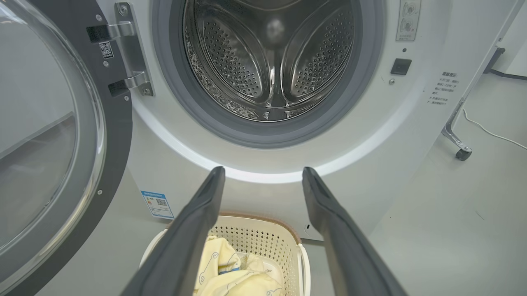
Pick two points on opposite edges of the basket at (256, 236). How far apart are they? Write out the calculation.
Real size ≈ 21.1 cm
Endpoints: (227, 213), (310, 279)
Size in pixels = sqrt((310 - 227)^2 + (279 - 213)^2) = 106 px
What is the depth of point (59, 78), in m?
0.214
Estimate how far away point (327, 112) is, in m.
0.325
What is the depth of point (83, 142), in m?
0.245
